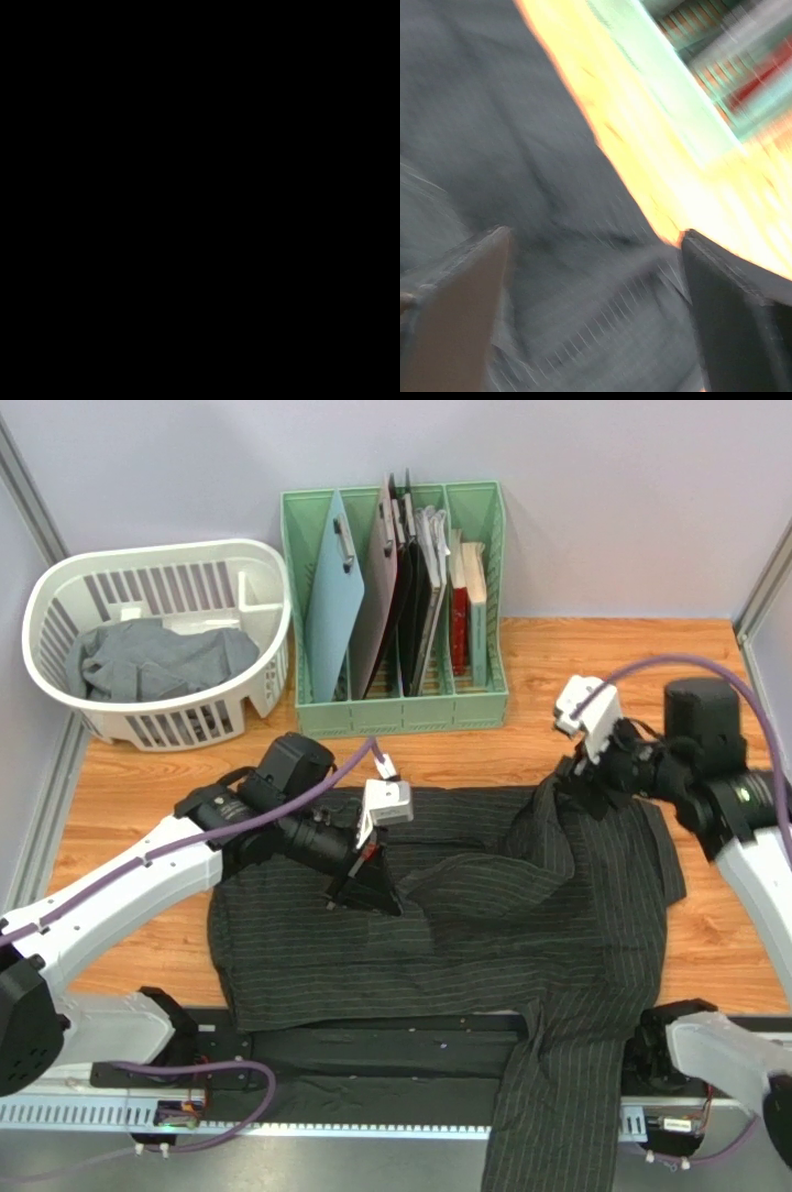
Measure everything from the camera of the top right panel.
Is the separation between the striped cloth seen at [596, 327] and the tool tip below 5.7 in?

no

